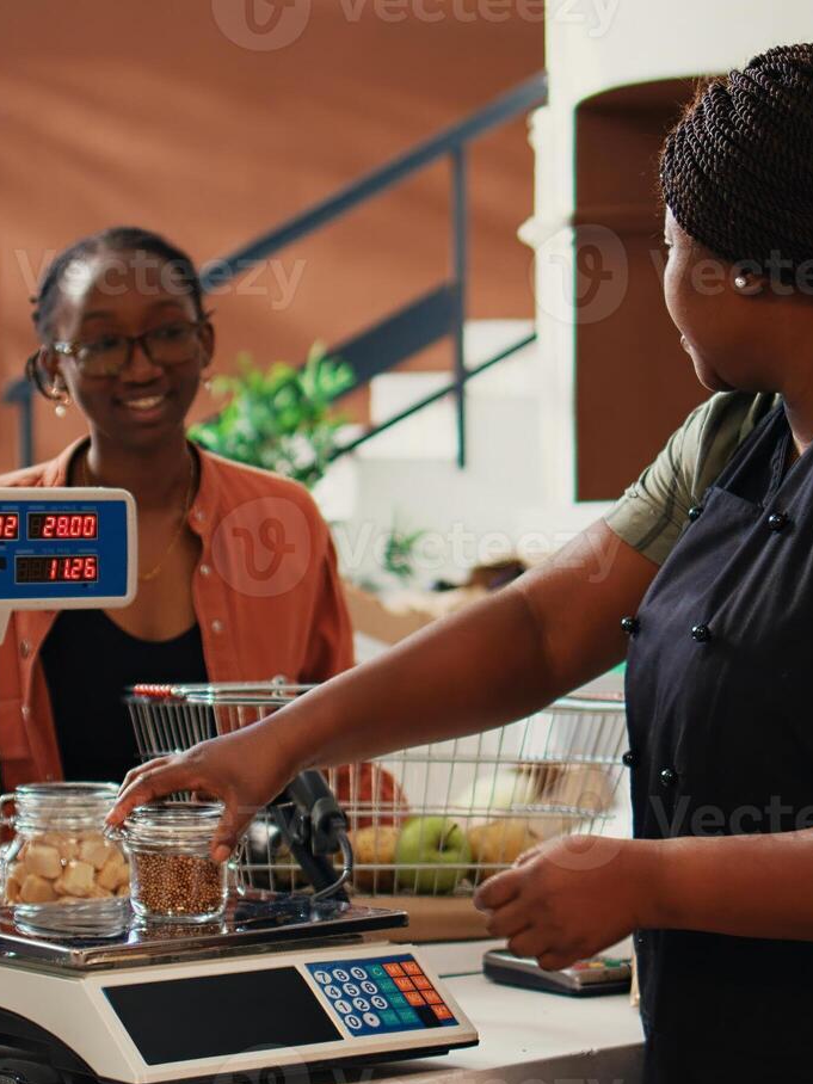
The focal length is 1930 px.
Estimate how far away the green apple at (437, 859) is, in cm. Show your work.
Edges: (432, 815), (432, 895)
True span ≈ 7.8 cm
Span in the image = 895 - 815 = 80 px
Depth = focal length · true span / span in the image = 1930 · 7.8 / 80 = 188.2 cm
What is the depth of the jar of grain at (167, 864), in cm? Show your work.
Edges: (174, 801), (174, 925)
True span ≈ 9.5 cm
Span in the image = 925 - 801 = 124 px
Depth = focal length · true span / span in the image = 1930 · 9.5 / 124 = 147.9 cm
